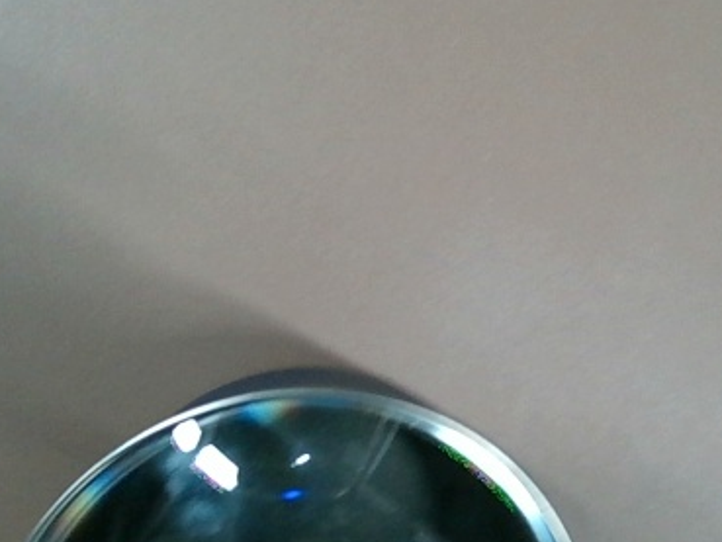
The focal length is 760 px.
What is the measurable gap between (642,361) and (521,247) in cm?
7.1

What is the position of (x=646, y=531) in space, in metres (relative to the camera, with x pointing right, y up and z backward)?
(0.122, -0.111, -0.307)

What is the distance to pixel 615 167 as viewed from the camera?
30.2 cm

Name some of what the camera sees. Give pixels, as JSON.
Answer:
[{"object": "glass lid", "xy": [302, 521]}]

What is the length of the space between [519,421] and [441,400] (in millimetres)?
34

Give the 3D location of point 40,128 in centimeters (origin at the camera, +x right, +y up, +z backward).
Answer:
(-11.4, 5.1, -28.8)

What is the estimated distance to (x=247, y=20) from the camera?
0.292 meters

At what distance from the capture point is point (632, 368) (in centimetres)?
30.5

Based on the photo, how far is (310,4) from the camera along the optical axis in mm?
293

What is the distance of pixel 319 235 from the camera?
29.5cm

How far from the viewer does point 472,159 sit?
29.9 centimetres

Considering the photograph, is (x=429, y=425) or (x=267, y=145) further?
(x=267, y=145)

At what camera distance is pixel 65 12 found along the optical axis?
0.287 m

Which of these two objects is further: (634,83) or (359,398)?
(634,83)

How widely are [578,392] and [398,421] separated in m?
0.119

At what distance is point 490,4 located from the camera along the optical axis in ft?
0.977

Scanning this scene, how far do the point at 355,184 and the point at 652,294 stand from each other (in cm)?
13.0
